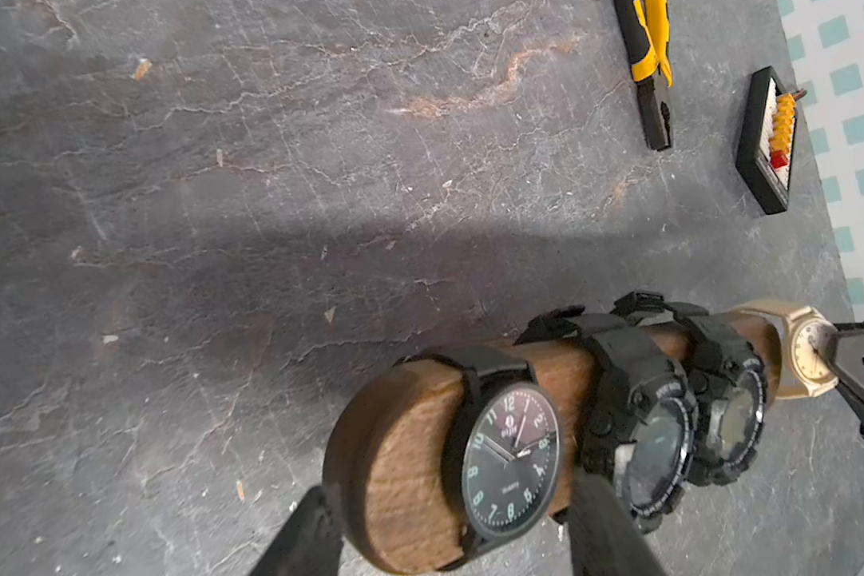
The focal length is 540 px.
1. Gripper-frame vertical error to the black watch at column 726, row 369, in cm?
down 5.8
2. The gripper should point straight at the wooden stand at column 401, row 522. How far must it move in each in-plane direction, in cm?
left 1.3 / down 3.8
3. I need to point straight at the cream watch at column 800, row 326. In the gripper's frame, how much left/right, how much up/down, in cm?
right 17.8 / down 8.6
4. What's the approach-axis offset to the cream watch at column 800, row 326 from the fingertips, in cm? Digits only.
15.8
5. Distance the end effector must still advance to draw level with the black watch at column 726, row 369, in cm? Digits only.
9.8
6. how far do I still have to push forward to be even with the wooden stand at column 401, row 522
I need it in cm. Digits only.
2.5
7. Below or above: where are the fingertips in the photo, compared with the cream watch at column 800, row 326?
below
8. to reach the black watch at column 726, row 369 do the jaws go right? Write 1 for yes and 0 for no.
1
